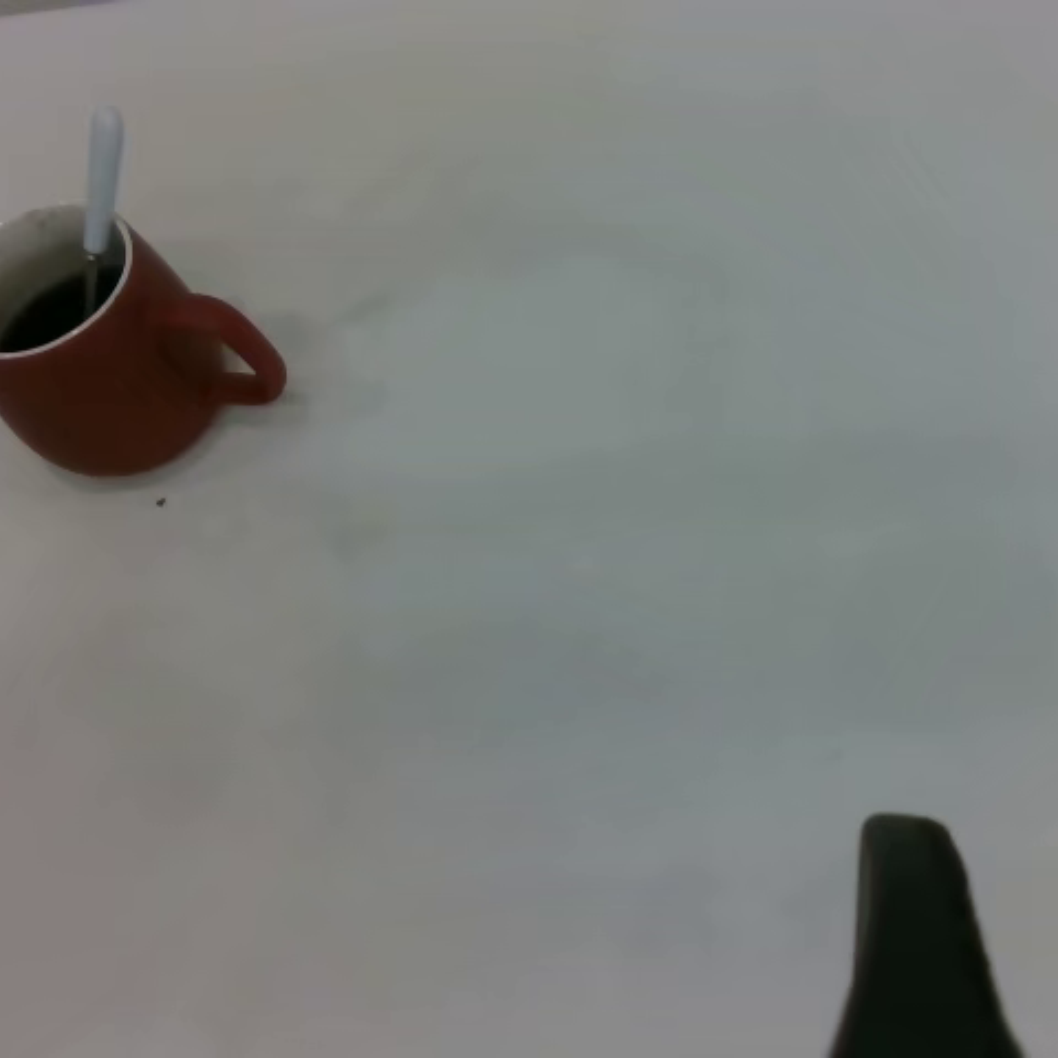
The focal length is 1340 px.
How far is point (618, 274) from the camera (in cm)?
62.7
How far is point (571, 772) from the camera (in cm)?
51.0
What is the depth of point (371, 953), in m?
0.484
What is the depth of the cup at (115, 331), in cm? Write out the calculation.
Real span ≈ 9.4 cm
Opposite edges: (15, 432), (174, 273)
Span in pixels = √((174 − 15)² + (432 − 273)²) = 225 px
Distance = focal length × real span / span in pixels = 1340 × 9.4 / 225 = 56.0 cm
